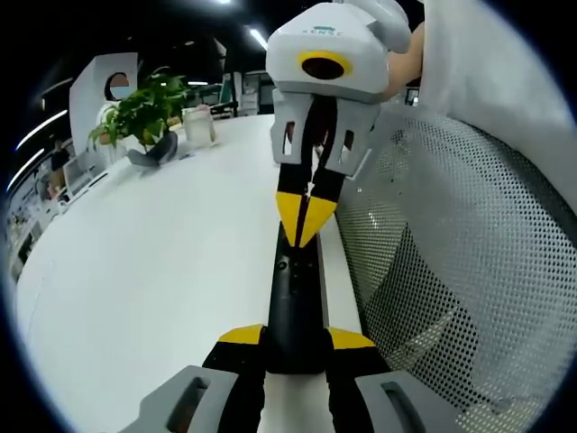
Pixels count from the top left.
Identify the one closer to the camera: the white tabletop at (153,261) or the black remote control at (295,302). -> black remote control
Which of these is closer to the viewer: the surface at (244,203) or the surface at (436,157)? -> surface at (436,157)
What is the depth value of the surface at (414,281) in inches? Roughly is fine. Digits only. -> 6
Are the camera and the surface at (199,267) separated by more than 2.8 in? Return a boolean. -> true
Which lies at a shorter distance from the camera: the surface at (418,161) or the surface at (436,339)? -> surface at (436,339)
